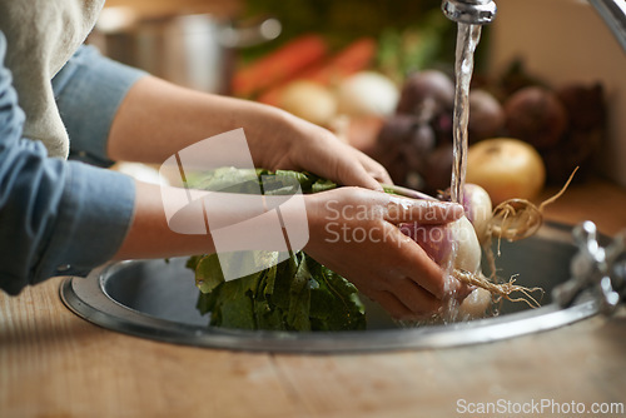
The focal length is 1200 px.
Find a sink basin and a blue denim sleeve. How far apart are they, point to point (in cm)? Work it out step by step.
Sink basin: pixel (180, 322), depth ≈ 85.7 cm
Blue denim sleeve: pixel (92, 100), depth ≈ 106.3 cm
Gap in the image plane ≈ 20.5 cm
Depth gap = 106.3 - 85.7 = 20.6 cm
Straight-line distance = sqrt(gap in the image plane^2 + depth gap^2) = sqrt(20.5^2 + 20.6^2) = 29.1 cm
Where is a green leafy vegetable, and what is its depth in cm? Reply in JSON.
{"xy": [278, 282], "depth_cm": 96.1}
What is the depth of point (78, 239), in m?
0.81
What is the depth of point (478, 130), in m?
1.35
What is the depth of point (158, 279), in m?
1.06
